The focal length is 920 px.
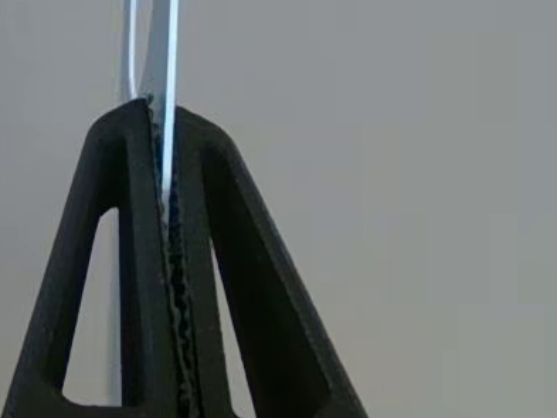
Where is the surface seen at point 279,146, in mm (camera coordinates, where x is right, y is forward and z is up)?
(-1, 314, 21)

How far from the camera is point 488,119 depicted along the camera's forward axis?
0.28 meters

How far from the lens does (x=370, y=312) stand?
0.34 m

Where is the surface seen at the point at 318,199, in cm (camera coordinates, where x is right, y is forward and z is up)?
(1.2, 31.8, 0.4)

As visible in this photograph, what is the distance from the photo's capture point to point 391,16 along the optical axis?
27.4 centimetres

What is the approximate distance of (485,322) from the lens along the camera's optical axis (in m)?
0.32

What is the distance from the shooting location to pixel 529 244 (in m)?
0.29

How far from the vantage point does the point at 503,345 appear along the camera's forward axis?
32.0 centimetres

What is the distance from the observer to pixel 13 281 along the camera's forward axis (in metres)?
0.42

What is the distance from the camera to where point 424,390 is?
0.34 metres

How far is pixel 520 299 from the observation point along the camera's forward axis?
1.008 ft

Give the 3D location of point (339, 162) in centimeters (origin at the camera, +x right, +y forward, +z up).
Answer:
(1.8, 30.8, 1.5)
